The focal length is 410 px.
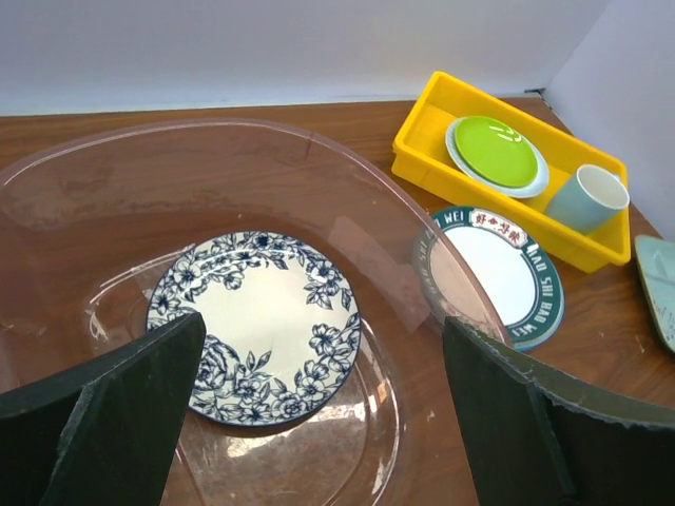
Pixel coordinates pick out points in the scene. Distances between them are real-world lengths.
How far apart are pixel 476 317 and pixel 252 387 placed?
8.67 inches

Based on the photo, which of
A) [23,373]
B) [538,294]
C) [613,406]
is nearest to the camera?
[613,406]

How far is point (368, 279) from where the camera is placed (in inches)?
20.05

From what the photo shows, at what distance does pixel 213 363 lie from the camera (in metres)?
0.399

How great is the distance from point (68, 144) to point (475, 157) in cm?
53.8

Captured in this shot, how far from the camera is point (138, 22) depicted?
0.507 m

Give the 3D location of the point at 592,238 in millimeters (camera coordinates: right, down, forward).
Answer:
(379, -27, 623)

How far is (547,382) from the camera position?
3.42 inches

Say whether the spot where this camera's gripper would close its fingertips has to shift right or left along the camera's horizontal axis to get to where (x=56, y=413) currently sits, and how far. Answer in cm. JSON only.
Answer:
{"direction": "left", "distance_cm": 4.2}

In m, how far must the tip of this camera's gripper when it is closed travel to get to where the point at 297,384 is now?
0.283

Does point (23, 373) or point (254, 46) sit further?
point (254, 46)

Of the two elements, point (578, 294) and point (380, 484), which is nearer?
point (380, 484)

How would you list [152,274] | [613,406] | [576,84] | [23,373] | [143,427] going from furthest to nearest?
1. [576,84]
2. [152,274]
3. [23,373]
4. [143,427]
5. [613,406]

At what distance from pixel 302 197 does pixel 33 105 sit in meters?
0.396

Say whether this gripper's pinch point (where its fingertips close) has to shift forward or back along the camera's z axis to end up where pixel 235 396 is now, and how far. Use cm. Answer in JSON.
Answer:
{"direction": "forward", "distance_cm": 24.0}

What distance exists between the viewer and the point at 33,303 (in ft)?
1.262

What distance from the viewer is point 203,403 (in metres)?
0.371

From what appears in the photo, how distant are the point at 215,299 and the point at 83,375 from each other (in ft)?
1.174

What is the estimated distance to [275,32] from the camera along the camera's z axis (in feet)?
1.918

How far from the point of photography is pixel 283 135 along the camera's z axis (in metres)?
0.393

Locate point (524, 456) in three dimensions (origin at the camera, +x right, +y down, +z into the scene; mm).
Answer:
(37, 41, 84)

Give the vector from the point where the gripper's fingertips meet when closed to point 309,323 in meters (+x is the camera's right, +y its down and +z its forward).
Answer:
(-0.030, 0.048, 0.301)

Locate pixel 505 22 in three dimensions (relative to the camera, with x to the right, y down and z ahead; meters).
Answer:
(0.290, -0.420, 0.731)

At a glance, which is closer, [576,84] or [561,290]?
[561,290]

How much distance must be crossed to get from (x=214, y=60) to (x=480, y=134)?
42.9cm

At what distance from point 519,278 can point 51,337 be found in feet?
1.759

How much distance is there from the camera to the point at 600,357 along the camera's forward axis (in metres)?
0.542
